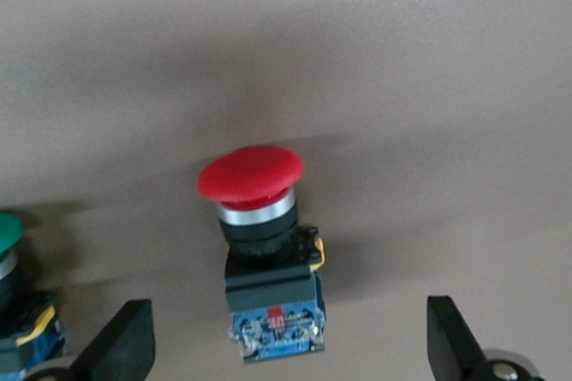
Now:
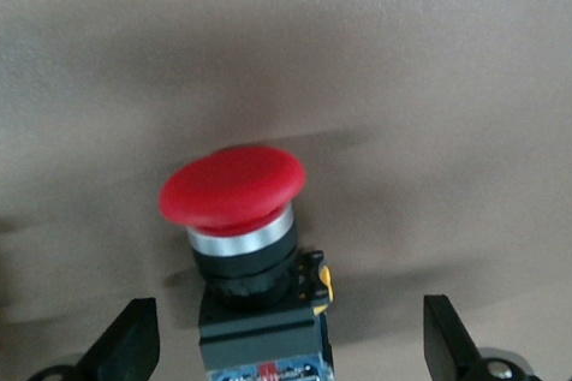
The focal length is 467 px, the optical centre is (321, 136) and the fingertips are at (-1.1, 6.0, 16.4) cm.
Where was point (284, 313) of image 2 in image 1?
[288, 269]
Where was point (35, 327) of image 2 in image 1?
[95, 287]
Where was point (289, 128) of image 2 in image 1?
[292, 132]
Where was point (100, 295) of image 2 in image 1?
[146, 261]
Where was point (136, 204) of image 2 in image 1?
[175, 190]
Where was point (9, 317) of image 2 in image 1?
[75, 279]
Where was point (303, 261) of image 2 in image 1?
[302, 234]
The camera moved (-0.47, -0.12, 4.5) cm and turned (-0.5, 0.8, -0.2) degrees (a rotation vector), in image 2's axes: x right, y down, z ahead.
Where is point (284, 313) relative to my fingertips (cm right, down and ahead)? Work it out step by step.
Same point in image 1: (288, 269)
Lens distortion: small
Without the rotation = (288, 269) rotated by (0.5, -0.8, 0.2) degrees = (281, 265)
Shift in y = 265 - 313 = -48 px
Pixels from centre = 265 - 136 = 129 px
Depth = (focal length · move down - pixels from centre · move ahead) / shift = (467 · (-0.12) - 129 · 4.5) / (-48) = (-56.04 - 580.5) / (-48) = -636.54 / (-48) = 13.3 cm
Right of the camera = (x - centre x) · depth / focal length = (284 - 321) · 13.3 / 467 = -1.1 cm
Down from the camera = (y - centre y) · depth / focal length = (313 - 136) · 13.3 / 467 = 5.0 cm
Offset = (right, down, depth) - fingertips = (-1.1, 5.0, 13.3) - (-1.1, 6.0, 16.4) = (0.0, -1.0, -3.1) cm
Would the fingertips close on that exact spot? maybe
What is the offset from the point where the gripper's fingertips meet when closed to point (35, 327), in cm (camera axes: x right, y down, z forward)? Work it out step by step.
Same point in image 1: (95, 287)
Lens distortion: small
Without the rotation = (95, 287) rotated by (0.5, -0.8, 0.2) degrees = (87, 283)
Shift in x = 87 - 35 = 52 px
Pixels from centre = 87 - 321 = -234 px
Depth = (focal length · move right - pixels from centre · move ahead) / shift = (467 · (-0.47) - (-234) · 4.5) / 52 = (-219.49 - (-1053)) / 52 = 833.51 / 52 = 16.0 cm
Right of the camera = (x - centre x) · depth / focal length = (35 - 321) · 16.0 / 467 = -9.8 cm
Down from the camera = (y - centre y) · depth / focal length = (327 - 136) · 16.0 / 467 = 6.5 cm
Offset = (right, down, depth) - fingertips = (-9.8, 6.5, 16.0) - (-1.1, 6.0, 16.4) = (-8.7, 0.5, -0.4) cm
Would the fingertips close on that exact spot? no
